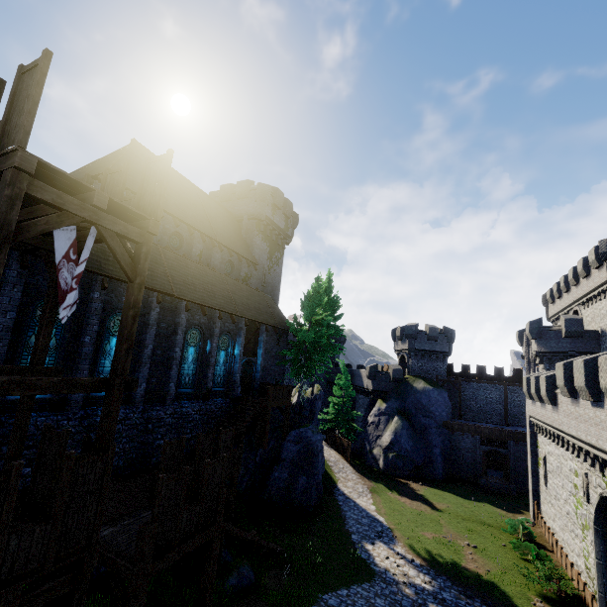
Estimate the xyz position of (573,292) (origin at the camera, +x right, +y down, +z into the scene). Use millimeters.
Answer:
(29753, -1203, 35260)

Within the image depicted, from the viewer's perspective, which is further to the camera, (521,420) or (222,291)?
(521,420)

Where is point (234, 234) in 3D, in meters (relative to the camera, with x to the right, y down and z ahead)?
(-6.53, -6.52, 29.72)

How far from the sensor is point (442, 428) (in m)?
36.4

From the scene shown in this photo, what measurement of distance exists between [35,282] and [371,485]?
3013cm

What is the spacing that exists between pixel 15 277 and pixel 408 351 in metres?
40.5

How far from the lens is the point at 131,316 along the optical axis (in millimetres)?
8080

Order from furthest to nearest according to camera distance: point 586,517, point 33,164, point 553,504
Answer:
point 553,504
point 586,517
point 33,164

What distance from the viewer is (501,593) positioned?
1668 centimetres

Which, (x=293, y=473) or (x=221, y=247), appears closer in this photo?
(x=293, y=473)

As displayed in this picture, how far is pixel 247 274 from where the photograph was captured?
2959 centimetres

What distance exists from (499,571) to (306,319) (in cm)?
2048

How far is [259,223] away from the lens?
32.0 m

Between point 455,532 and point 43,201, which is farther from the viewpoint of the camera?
point 455,532

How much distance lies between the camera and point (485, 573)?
706 inches

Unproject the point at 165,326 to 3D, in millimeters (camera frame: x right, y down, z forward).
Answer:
(-7749, 1278, 17718)

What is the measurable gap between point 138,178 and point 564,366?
26934mm

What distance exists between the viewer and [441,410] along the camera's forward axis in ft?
123

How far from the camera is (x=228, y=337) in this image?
22787 mm

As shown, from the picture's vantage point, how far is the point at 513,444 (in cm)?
3354

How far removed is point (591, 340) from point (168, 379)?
36.8 metres

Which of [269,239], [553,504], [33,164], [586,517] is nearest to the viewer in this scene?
[33,164]

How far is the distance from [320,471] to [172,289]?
18.0 metres
